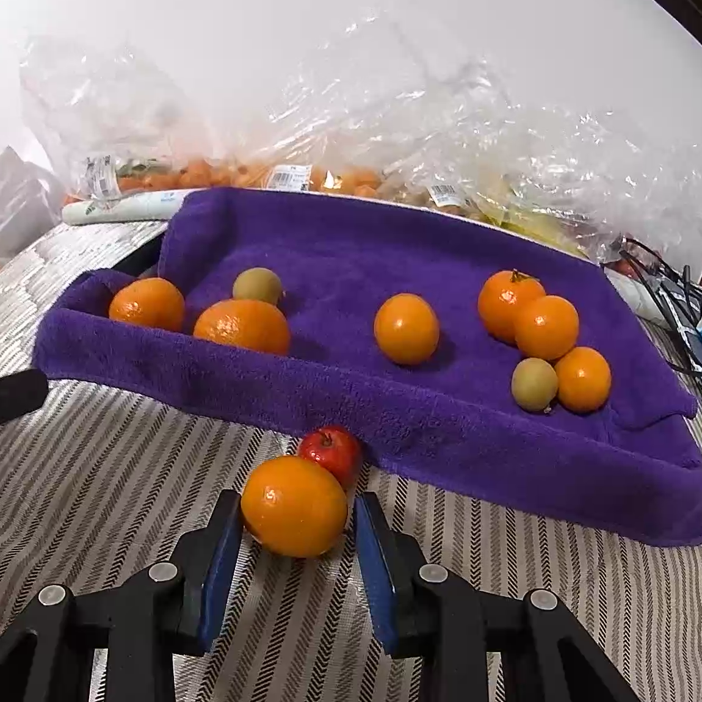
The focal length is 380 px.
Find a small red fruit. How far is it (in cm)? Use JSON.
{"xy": [329, 446], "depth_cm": 13.2}
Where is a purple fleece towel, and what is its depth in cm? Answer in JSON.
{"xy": [601, 468], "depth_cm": 10.6}
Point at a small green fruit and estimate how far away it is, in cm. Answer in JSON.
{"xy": [255, 283], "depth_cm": 19.4}
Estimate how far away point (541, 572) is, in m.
0.112
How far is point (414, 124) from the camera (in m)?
0.297
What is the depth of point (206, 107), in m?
0.340
